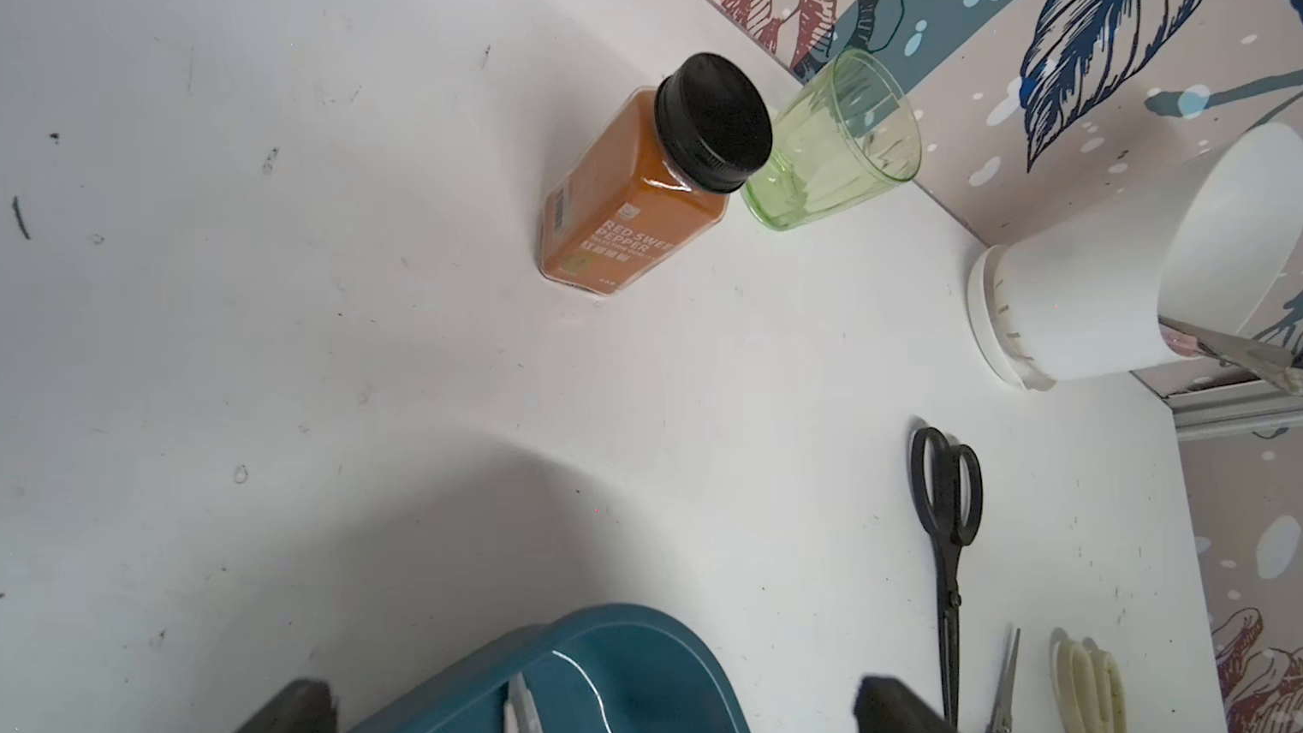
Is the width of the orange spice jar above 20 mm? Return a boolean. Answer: True
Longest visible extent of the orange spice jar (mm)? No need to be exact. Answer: Around 106 mm, longest side.
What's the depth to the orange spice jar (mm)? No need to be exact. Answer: It's about 193 mm away.
